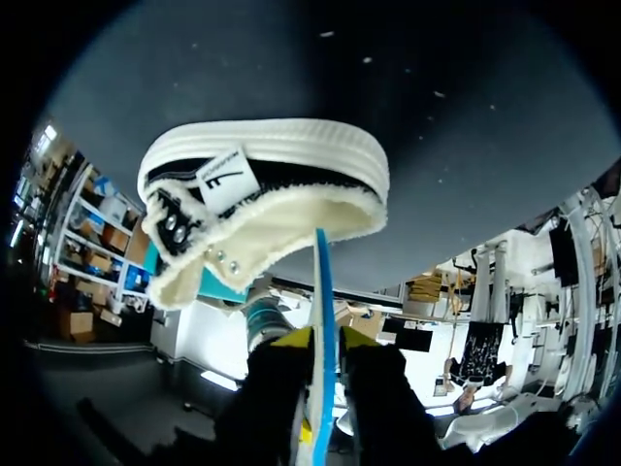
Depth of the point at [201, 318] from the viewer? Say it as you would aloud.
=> three thousand two hundred sixty-nine millimetres
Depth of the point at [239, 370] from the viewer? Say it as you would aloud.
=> two thousand nine hundred seventy-three millimetres
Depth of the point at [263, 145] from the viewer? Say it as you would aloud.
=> one hundred six millimetres
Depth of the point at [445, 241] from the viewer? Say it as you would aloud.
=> two hundred sixteen millimetres
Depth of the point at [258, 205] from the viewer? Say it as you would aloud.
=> one hundred one millimetres
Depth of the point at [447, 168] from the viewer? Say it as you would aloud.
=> one hundred fifteen millimetres
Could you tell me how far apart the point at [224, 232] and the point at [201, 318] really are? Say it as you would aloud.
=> four thousand one hundred sixty-eight millimetres
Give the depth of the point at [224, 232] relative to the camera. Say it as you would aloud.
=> one hundred millimetres
